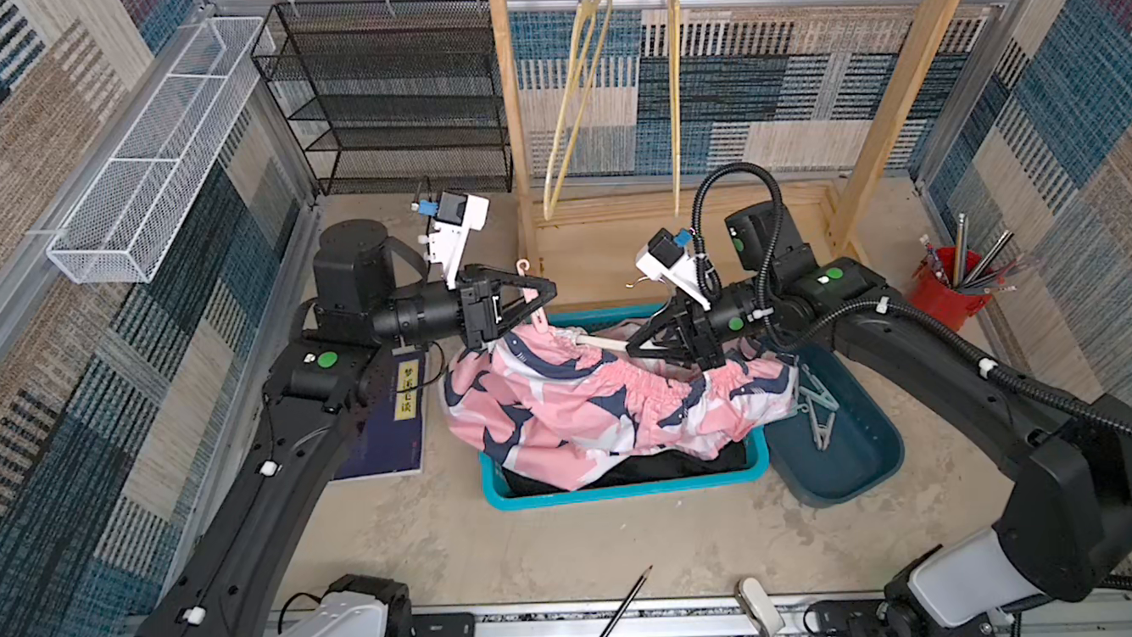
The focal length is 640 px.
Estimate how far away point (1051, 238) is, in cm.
93.4
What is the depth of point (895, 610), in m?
0.668
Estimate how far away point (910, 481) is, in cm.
87.4
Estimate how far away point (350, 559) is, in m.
0.826
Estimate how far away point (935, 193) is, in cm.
124.3
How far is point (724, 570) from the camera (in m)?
0.807
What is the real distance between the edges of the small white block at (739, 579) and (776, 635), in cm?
7.1
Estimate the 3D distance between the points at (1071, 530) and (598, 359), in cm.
44.5
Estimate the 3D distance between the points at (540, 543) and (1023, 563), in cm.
54.4
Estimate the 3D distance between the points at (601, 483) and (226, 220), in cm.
70.5
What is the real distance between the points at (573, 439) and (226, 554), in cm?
38.5
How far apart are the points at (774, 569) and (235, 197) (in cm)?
96.4
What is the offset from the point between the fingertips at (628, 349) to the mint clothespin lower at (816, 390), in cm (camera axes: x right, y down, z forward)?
28.7, 9.4, 20.5
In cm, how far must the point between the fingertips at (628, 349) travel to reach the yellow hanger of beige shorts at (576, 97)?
55.4
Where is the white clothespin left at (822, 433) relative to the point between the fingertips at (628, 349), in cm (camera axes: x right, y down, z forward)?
28.0, 14.3, 16.3
